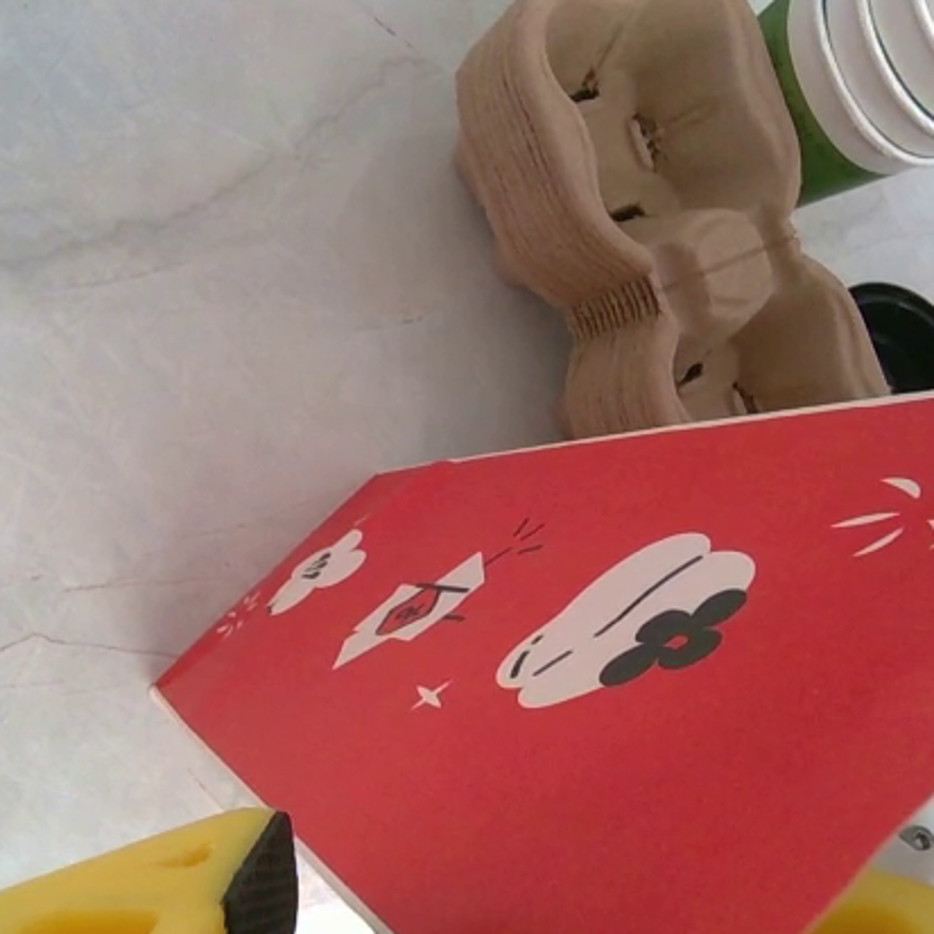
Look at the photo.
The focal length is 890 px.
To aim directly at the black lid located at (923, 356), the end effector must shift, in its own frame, down.
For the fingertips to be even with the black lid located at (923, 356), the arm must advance 31.5 cm.
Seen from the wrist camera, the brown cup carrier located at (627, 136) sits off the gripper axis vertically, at 5.6 cm up.
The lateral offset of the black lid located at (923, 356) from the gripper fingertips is 21.2 cm to the right.
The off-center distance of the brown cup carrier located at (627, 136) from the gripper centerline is 6.8 cm to the right.
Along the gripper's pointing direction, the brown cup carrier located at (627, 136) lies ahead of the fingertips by 29.1 cm.
